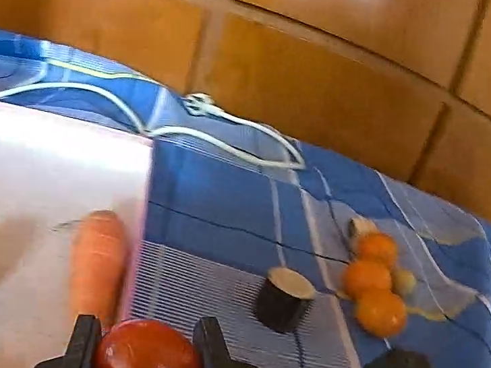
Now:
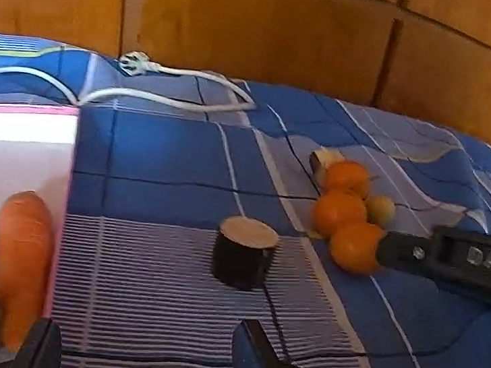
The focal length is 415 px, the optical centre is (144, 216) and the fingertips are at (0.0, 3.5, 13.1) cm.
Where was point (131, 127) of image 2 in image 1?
[194, 167]
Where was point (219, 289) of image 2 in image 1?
[258, 328]
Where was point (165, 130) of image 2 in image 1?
[224, 176]
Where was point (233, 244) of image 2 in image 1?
[277, 291]
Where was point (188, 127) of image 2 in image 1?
[244, 177]
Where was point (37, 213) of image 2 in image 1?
[116, 232]
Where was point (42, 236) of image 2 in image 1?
[119, 254]
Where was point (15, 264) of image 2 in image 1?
[93, 274]
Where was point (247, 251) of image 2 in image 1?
[288, 298]
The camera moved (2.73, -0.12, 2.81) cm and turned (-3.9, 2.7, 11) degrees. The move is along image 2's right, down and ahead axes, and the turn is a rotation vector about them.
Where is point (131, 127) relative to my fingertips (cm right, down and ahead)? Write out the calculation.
In image 1: (194, 167)
Lens distortion: small
With the camera's turn undone = (194, 167) rotated by (3.9, -2.7, -11) degrees = (162, 132)
Shift in x = 162 - 131 = 31 px
Pixels from centre = 162 - 144 = 18 px
Depth = (focal length * move right - pixels from centre * move ahead) / shift = (415 * 2.73 - 18 * 2.81) / 31 = (1132.95 - 50.58) / 31 = 1082.37 / 31 = 34.9 cm
Right of the camera = (x - centre x) * depth / focal length = (131 - 144) * 34.9 / 415 = -1.1 cm
Down from the camera = (y - centre y) * depth / focal length = (127 - 216) * 34.9 / 415 = -7.5 cm
From the fingertips = (right, down, depth) - fingertips = (-1.1, -7.5, 34.9) - (0.0, 3.5, 13.1) = (-1.1, -11.0, 21.8) cm
Between the fingers? no
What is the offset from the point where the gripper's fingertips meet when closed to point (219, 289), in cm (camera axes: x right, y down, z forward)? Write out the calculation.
In image 1: (258, 328)
Lens distortion: too large to triangulate
Depth ≈ 21.6 cm
Right of the camera = (x - centre x) * depth / focal length = (219 - 144) * 21.6 / 415 = 3.9 cm
Down from the camera = (y - centre y) * depth / focal length = (289 - 216) * 21.6 / 415 = 3.8 cm
From the fingertips = (right, down, depth) - fingertips = (3.9, 3.8, 21.6) - (0.0, 3.5, 13.1) = (3.9, 0.3, 8.5) cm
Between the fingers? no
